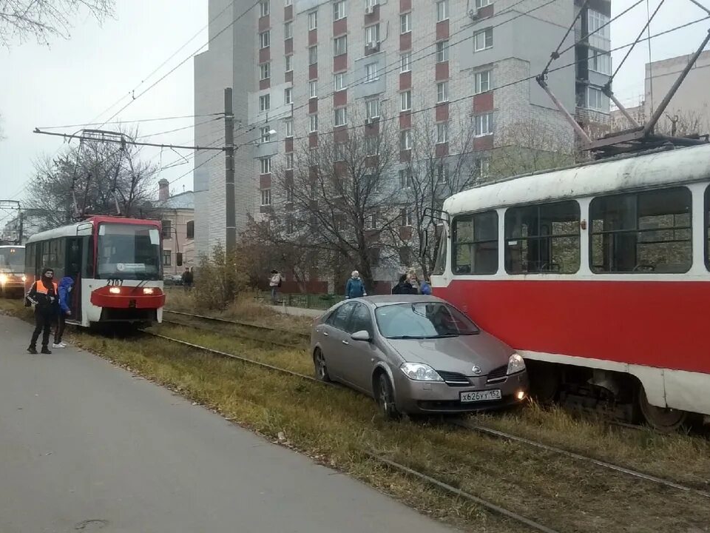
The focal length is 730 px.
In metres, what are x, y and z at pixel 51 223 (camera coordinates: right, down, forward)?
(-21.07, -2.96, 51.70)

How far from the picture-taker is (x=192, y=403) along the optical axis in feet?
30.4

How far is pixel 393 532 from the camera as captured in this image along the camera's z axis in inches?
188

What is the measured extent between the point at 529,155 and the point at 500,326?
49.5 feet

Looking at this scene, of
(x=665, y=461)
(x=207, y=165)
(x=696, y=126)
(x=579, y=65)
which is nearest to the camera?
(x=665, y=461)

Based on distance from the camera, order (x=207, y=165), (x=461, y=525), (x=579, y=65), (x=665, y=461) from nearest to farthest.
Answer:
1. (x=461, y=525)
2. (x=665, y=461)
3. (x=579, y=65)
4. (x=207, y=165)

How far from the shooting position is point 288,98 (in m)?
49.8

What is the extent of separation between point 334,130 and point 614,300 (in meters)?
25.1

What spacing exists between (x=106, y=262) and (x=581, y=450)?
13.4m

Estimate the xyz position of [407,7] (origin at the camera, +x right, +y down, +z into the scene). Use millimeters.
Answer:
(2896, -14164, 39720)

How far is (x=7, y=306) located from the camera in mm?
32623

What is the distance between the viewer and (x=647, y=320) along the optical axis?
700 cm

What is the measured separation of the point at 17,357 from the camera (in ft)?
45.6

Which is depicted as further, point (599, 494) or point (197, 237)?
point (197, 237)

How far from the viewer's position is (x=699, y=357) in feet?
21.3

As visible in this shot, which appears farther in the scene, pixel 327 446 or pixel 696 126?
pixel 696 126

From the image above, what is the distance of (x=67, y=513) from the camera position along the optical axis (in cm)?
520

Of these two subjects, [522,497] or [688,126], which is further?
[688,126]

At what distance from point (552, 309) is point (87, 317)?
12.7m

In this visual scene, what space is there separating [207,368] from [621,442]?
7.95m

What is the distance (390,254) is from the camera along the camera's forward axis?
2898 centimetres

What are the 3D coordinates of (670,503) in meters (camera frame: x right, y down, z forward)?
(2.31, 1.73, 5.23)

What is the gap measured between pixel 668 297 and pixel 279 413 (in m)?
4.29
